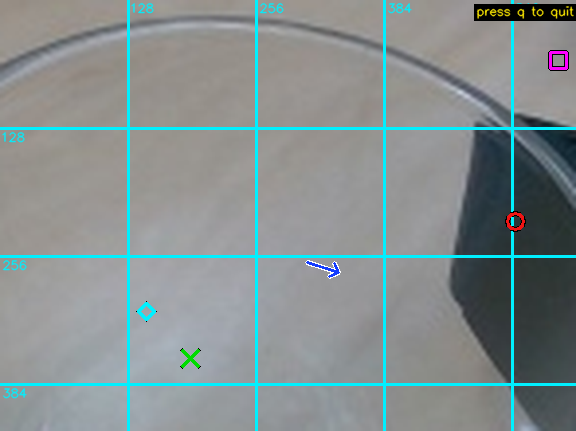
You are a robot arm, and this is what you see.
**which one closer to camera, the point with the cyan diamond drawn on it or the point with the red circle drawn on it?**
Should be the point with the red circle drawn on it.

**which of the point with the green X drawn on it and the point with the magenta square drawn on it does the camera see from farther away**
The point with the magenta square drawn on it is deeper.

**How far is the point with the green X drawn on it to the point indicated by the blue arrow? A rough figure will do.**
I'd say 31 millimetres.

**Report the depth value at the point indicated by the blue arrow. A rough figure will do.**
Maybe 115 millimetres.

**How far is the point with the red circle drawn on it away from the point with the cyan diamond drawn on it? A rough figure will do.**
That's roughly 55 millimetres.

